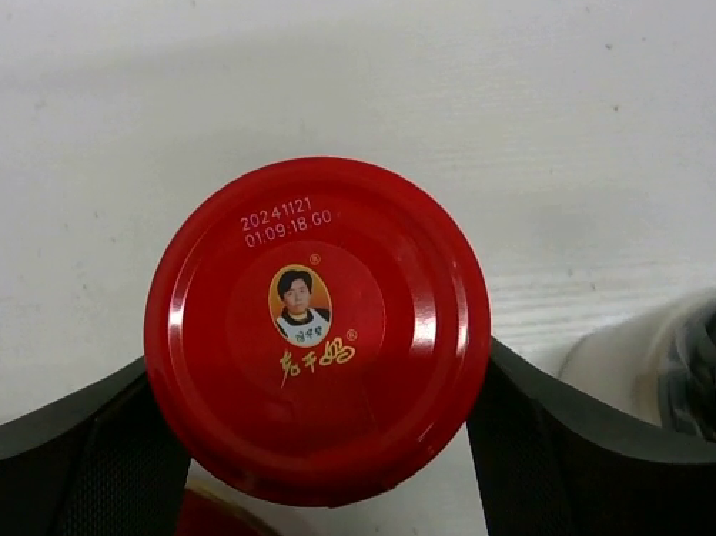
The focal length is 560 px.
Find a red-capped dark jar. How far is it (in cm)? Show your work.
Location: (317, 311)
Endpoints: (177, 433), (459, 228)
Size in pixels = √((459 − 177)² + (433 − 228)²) = 349 px
Actual size ≈ 6.3 cm
Depth = focal length × actual size ÷ size in pixels = 560 × 6.3 ÷ 349 = 10.1 cm
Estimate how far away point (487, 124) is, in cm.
25.8
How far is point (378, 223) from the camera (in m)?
0.10
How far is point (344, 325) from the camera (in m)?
0.10
